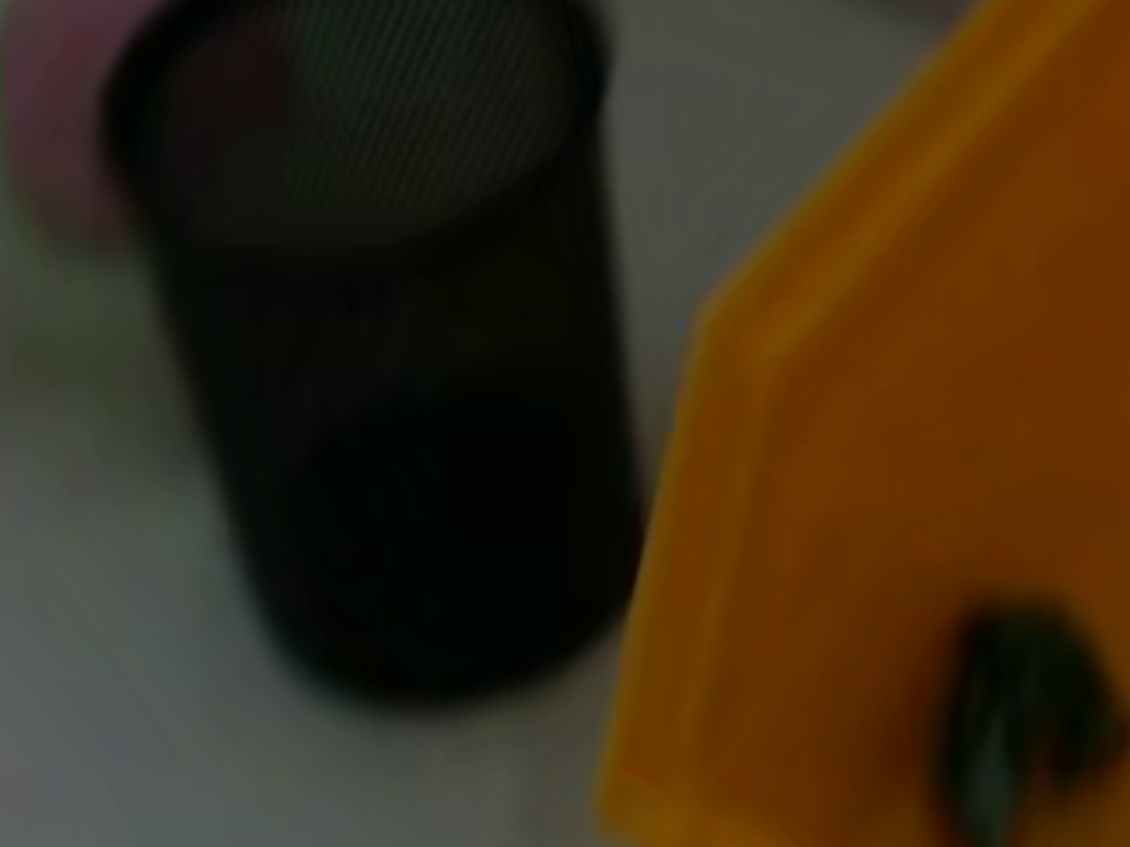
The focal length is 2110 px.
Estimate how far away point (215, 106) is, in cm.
36.3
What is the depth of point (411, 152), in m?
0.369
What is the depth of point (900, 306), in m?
0.311
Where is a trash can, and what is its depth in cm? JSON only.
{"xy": [351, 124], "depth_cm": 37.2}
